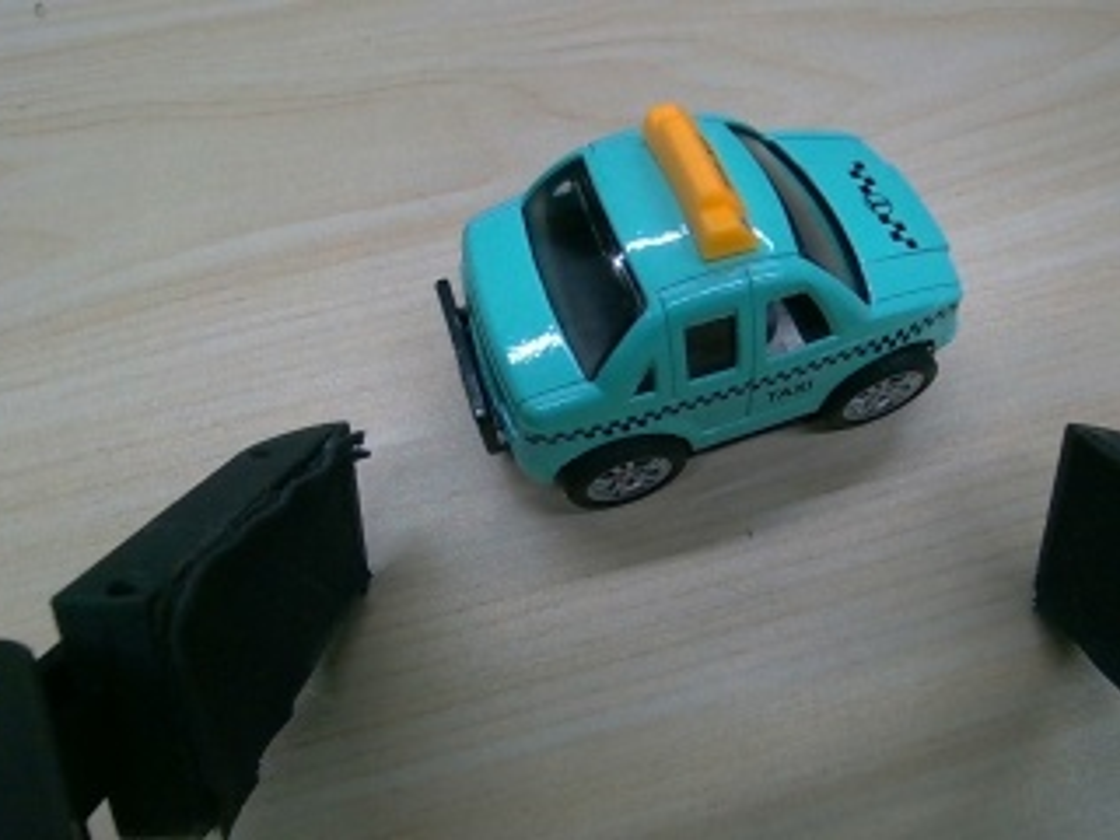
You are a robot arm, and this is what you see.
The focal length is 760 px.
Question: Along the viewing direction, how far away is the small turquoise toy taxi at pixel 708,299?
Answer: The small turquoise toy taxi at pixel 708,299 sits about 8.3 cm away.

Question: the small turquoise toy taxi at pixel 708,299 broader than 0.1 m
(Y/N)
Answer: N.

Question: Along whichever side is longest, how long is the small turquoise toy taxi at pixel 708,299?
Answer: Around 6.5 cm long.

